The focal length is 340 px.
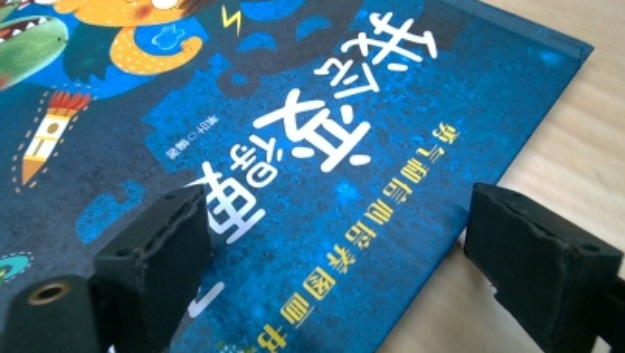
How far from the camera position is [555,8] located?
150 mm

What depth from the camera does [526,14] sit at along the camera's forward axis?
148mm

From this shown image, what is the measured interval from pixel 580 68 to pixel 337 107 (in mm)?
101

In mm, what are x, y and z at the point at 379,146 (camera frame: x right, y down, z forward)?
(21, -10, 107)

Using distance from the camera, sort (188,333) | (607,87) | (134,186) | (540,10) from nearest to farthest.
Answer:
(188,333)
(134,186)
(607,87)
(540,10)

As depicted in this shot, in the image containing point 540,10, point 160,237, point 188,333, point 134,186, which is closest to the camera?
point 160,237

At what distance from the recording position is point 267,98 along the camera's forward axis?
0.13 metres

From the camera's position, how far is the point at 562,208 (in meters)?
0.11

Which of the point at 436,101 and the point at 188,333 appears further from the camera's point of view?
the point at 436,101

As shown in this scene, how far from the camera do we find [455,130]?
108 millimetres

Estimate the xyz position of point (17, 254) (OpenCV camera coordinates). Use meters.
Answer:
(-0.088, 0.023, 0.099)

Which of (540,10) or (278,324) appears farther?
(540,10)

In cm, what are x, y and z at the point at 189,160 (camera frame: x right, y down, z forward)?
(-4.1, -0.5, 11.1)

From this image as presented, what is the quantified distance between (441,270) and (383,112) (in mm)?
54

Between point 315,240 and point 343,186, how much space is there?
18 mm

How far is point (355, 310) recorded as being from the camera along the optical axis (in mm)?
85

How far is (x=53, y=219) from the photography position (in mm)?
103

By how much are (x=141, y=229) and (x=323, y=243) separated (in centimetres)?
4.6

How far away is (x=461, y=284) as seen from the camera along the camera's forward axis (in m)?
0.10

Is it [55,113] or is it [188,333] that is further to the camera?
[55,113]

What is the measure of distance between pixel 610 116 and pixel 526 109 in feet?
0.13

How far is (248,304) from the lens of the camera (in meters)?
0.09

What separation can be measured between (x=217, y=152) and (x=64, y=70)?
97mm
